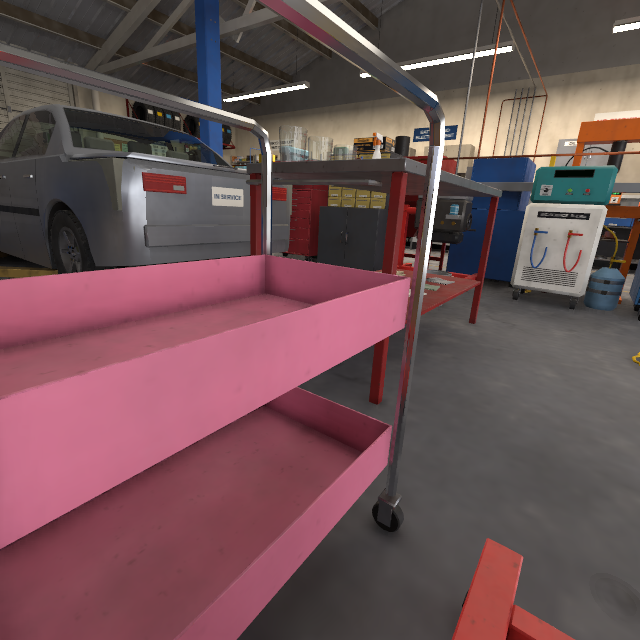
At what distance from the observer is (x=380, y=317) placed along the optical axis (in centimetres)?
61.1

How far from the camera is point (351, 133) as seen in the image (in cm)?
847.5

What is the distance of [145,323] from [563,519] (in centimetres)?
108.0

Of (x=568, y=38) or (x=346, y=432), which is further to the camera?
(x=568, y=38)

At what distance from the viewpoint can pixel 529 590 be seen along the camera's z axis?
2.407 ft

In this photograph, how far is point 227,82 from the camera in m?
8.862

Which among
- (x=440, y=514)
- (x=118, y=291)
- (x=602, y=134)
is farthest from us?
(x=602, y=134)

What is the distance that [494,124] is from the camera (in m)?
6.760

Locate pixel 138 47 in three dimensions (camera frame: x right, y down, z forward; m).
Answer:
(-3.538, -5.313, 7.084)

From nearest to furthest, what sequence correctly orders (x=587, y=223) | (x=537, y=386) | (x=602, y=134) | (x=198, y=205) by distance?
1. (x=537, y=386)
2. (x=198, y=205)
3. (x=587, y=223)
4. (x=602, y=134)

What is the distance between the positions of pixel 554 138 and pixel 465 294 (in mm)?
4835

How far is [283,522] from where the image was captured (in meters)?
0.640

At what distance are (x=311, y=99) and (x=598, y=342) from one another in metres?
8.861

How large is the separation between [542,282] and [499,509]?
2.759 m

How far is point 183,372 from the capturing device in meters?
0.312

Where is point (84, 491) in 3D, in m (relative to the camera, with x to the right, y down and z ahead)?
(-0.171, 0.125, 0.264)

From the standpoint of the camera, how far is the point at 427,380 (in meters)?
1.635

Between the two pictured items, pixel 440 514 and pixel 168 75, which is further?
pixel 168 75

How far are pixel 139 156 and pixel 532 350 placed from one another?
8.513 ft

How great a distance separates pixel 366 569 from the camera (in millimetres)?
759

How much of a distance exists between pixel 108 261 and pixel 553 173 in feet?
11.478

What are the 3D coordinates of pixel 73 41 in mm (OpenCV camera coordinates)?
(-4505, -5090, 6641)
